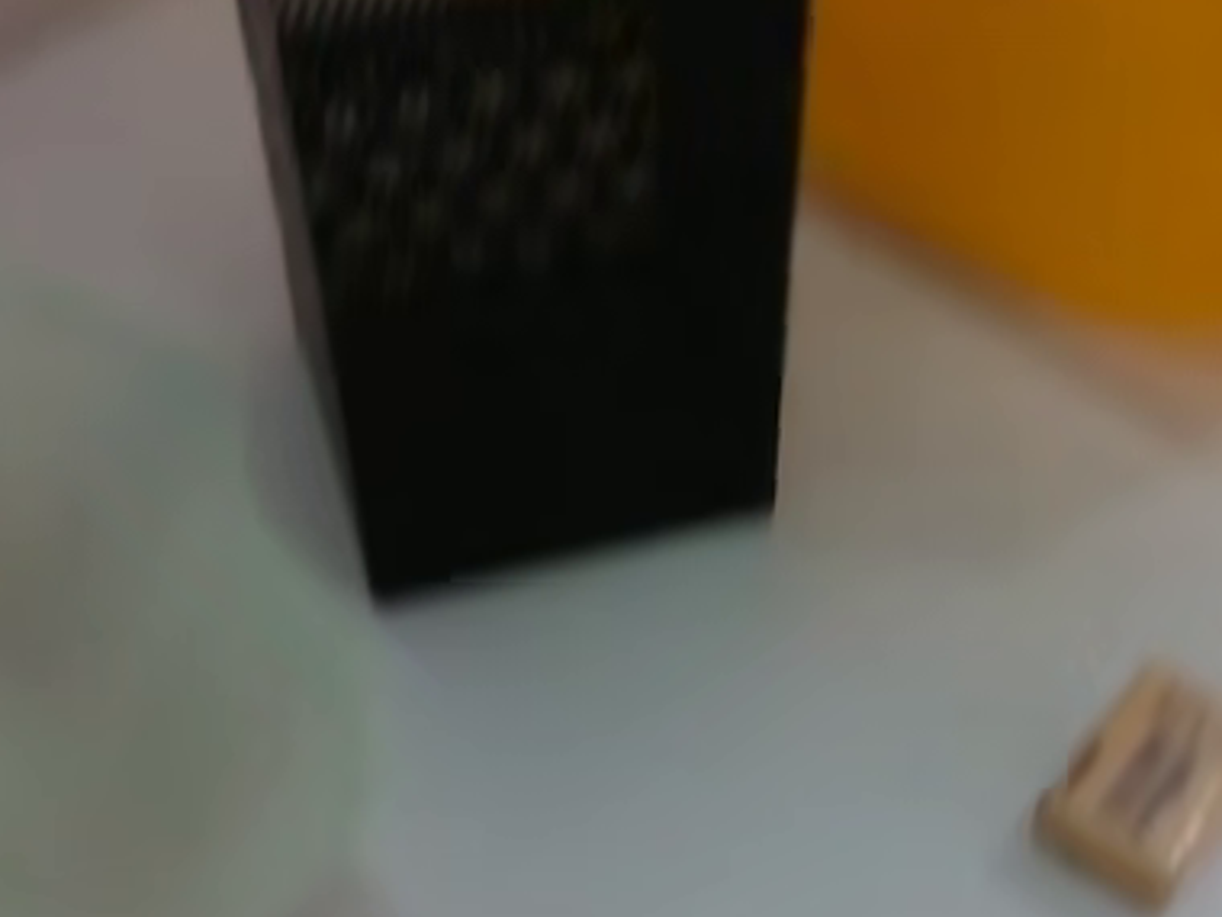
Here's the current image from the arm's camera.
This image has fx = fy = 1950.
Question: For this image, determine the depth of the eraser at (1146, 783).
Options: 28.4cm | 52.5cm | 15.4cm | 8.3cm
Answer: 28.4cm

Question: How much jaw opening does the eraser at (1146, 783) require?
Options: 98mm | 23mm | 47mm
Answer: 23mm

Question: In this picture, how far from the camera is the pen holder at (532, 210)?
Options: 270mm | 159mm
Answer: 270mm

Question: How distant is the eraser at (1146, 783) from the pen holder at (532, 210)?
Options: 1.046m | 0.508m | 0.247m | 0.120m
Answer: 0.120m

